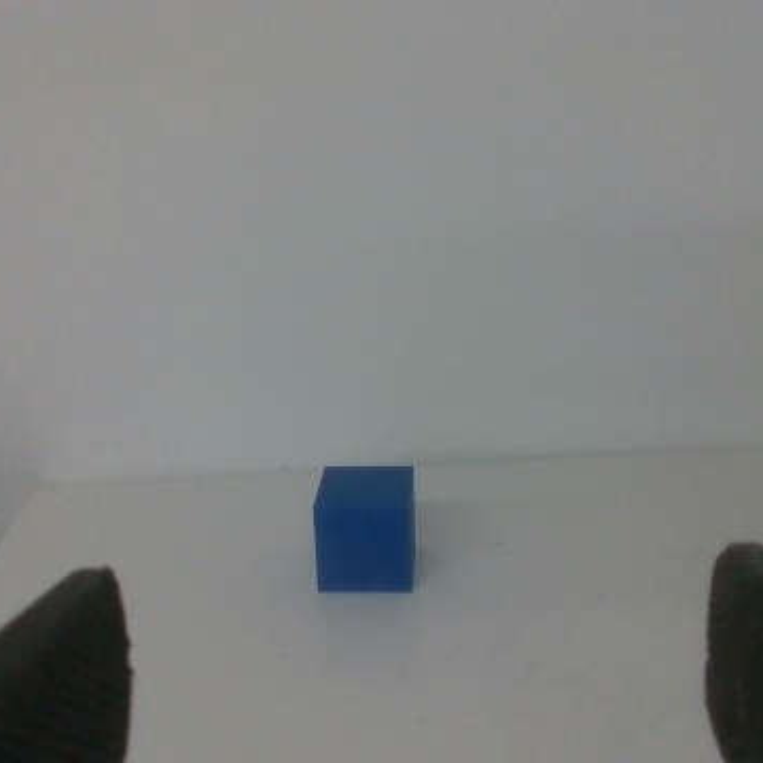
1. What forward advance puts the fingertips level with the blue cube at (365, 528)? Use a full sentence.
Along the tool axis, the blue cube at (365, 528) sits beyond the tool tip by 34.1 cm.
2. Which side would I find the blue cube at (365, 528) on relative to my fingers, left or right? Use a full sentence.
Horizontally, the blue cube at (365, 528) is offset from the gripper to the left.
